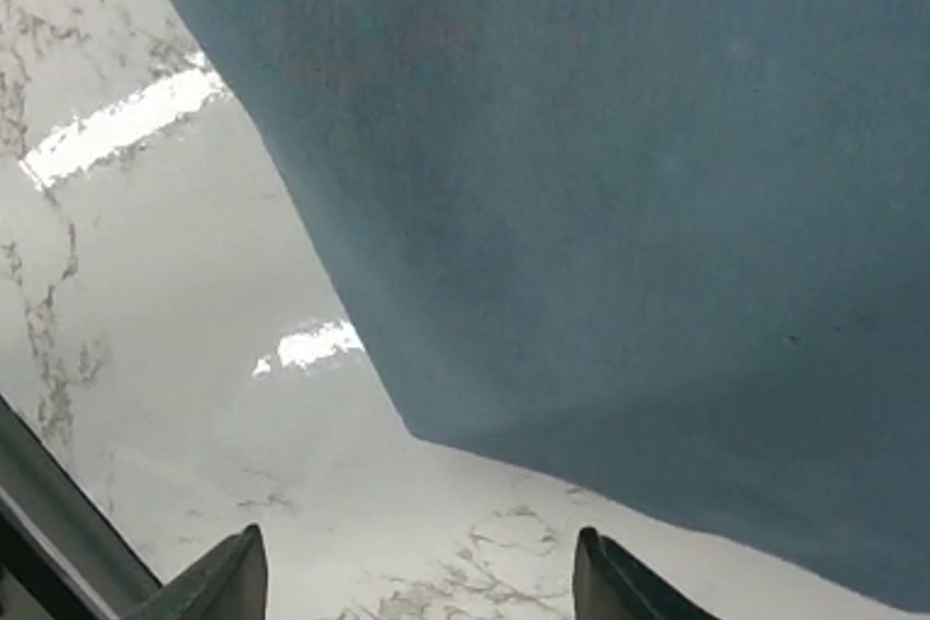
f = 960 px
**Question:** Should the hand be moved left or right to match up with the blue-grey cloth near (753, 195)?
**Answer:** right

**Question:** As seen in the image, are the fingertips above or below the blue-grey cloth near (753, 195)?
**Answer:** below

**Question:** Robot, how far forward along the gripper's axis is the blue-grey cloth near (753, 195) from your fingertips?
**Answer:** about 0.029 m

